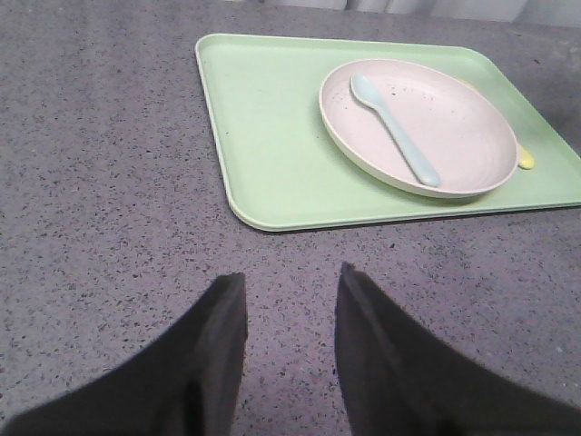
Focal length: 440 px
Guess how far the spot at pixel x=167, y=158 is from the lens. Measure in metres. 0.37
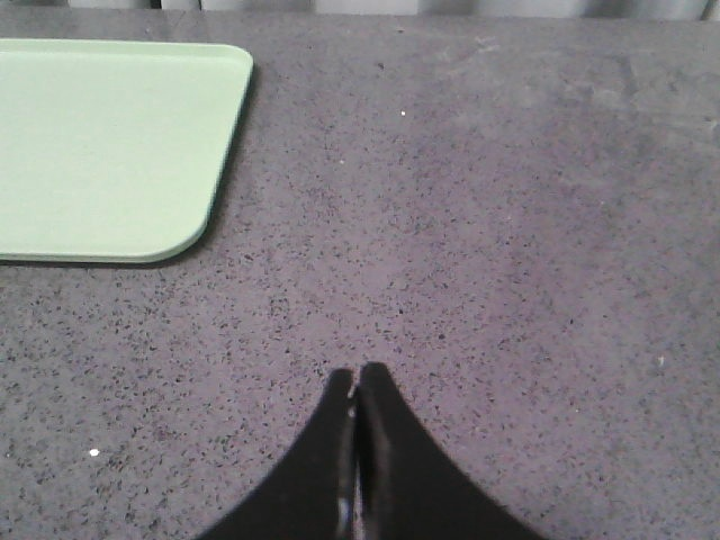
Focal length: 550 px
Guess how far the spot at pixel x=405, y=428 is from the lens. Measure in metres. 0.09
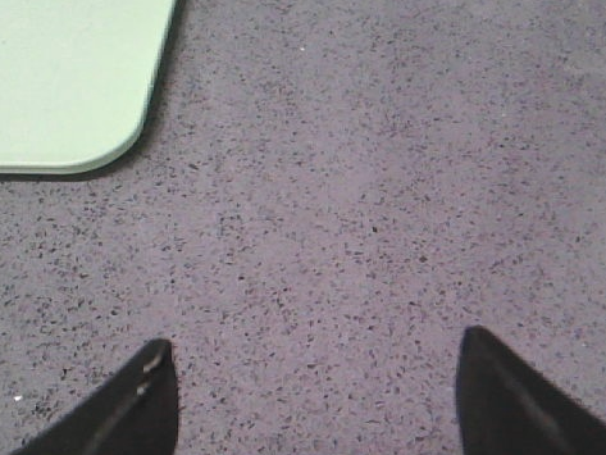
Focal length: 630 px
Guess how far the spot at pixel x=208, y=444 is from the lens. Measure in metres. 0.24
